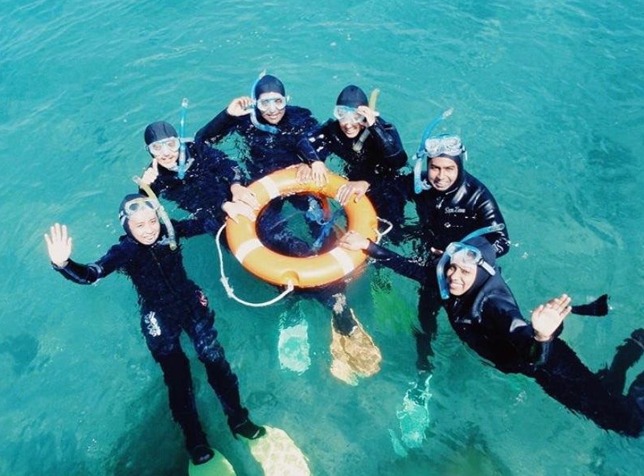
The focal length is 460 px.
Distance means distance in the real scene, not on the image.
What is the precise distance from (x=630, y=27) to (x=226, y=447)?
7903 mm

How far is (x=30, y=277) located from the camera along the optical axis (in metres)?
4.83

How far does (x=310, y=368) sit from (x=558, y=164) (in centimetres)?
366

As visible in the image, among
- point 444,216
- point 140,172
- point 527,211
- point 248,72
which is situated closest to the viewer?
point 444,216

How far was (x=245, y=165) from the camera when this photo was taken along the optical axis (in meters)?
5.04

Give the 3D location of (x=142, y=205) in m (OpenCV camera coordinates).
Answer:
(-1.36, -0.25, 3.49)

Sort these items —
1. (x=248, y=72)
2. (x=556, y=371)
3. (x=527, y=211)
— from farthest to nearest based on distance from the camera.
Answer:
(x=248, y=72), (x=527, y=211), (x=556, y=371)

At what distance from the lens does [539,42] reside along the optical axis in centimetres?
675

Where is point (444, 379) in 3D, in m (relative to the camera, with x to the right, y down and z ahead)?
(1.01, 1.17, 3.79)

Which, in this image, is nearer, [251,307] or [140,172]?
[251,307]

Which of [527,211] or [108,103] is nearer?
[527,211]

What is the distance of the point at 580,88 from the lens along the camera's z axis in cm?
610

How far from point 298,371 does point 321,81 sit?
4194mm

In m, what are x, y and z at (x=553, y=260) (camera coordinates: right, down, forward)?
(2.24, 0.22, 4.44)

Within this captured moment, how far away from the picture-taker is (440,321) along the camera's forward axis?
4031mm

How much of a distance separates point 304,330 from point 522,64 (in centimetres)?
498

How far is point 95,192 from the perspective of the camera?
5.54 meters

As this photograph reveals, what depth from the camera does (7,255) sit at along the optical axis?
16.7 ft

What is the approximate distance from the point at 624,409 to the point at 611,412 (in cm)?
11

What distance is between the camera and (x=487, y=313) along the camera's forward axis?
287 centimetres

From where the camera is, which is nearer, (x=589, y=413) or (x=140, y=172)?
(x=589, y=413)

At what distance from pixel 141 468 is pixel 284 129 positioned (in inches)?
127

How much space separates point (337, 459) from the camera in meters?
3.52
